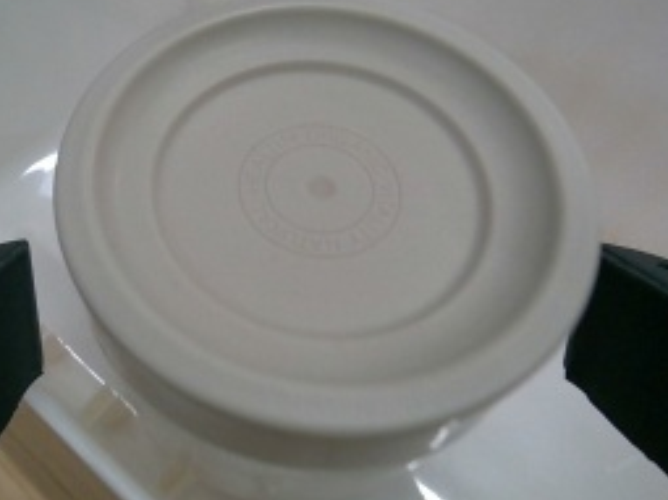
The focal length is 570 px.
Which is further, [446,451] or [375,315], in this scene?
[446,451]

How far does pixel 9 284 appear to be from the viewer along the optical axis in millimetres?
74

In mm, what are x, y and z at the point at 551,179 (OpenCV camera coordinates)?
(31, -10, 88)

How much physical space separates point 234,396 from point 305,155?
41 millimetres

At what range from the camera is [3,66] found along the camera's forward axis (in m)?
0.152

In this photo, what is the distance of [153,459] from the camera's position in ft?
0.469

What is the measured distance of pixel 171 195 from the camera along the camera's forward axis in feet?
0.271

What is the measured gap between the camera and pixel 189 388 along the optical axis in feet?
0.214

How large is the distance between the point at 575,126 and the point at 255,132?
0.344 ft

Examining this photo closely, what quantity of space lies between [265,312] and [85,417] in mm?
97

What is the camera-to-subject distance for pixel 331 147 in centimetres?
9.2

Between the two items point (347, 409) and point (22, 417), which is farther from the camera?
point (22, 417)

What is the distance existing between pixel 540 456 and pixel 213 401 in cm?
12.1

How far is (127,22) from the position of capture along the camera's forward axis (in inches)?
7.29

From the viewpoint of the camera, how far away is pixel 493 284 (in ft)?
0.268

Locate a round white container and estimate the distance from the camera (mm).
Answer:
(326, 218), 85 mm

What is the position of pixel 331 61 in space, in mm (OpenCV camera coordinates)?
(-1, -32, 97)
